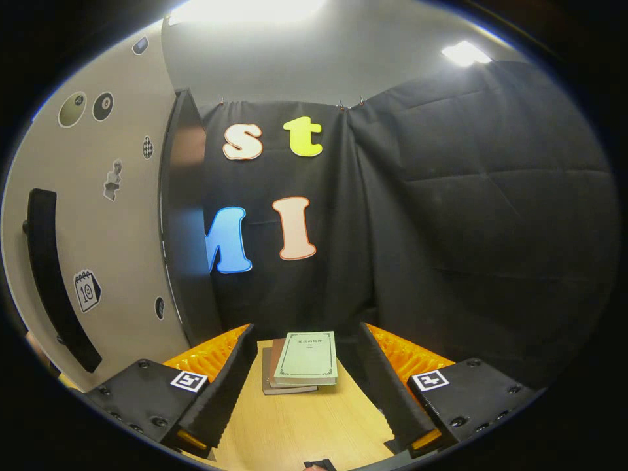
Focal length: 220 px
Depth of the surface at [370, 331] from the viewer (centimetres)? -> Maybe 12.6 cm.
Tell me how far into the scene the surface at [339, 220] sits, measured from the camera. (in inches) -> Looks like 36.7 in.
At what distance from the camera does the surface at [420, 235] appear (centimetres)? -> I'd say 67.7 cm.
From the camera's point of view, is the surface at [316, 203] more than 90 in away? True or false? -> False
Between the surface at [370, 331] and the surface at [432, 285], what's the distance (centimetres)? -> Close to 64.3 cm.
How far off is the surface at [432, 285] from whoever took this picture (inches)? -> I'd say 24.8 in.
